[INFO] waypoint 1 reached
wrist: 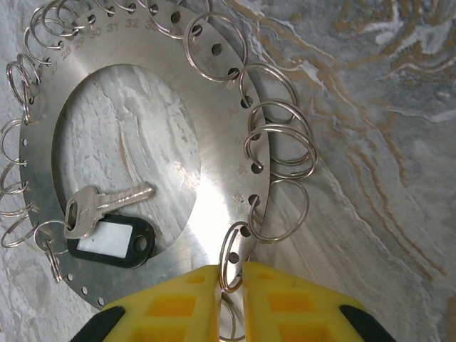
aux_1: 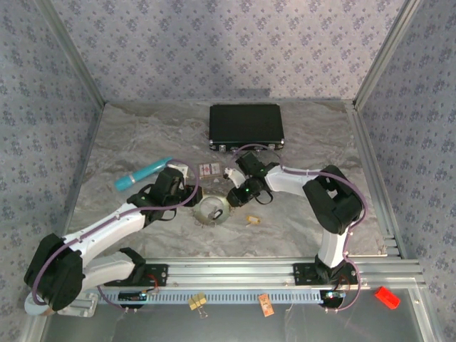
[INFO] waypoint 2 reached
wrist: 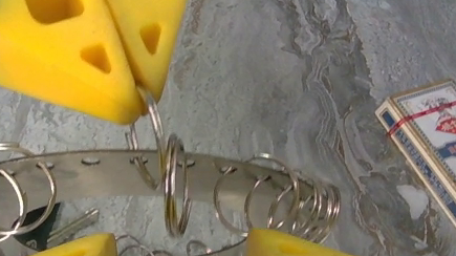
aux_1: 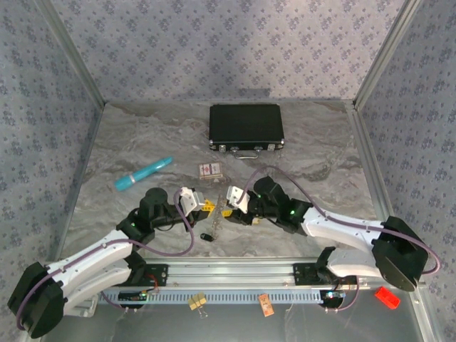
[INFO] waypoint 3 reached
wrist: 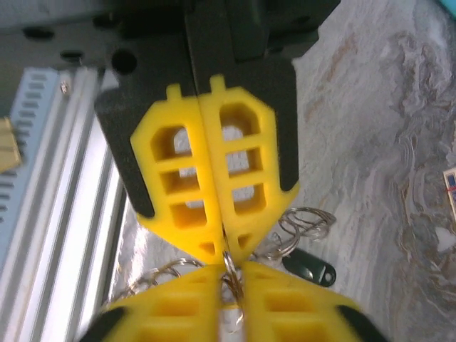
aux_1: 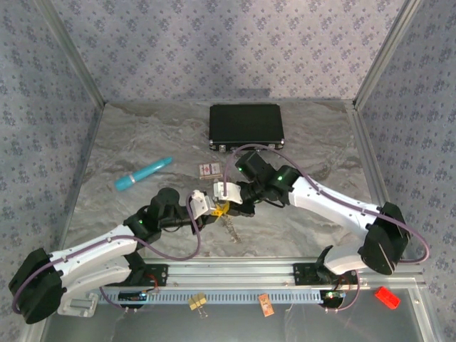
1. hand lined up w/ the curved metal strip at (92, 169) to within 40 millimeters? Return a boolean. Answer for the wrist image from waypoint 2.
true
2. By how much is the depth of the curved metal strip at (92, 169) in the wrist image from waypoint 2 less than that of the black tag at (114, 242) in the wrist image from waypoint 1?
23 millimeters
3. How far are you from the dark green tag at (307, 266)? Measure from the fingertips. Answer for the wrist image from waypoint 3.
162 millimeters
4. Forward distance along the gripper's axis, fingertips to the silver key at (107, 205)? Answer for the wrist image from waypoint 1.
41 millimeters
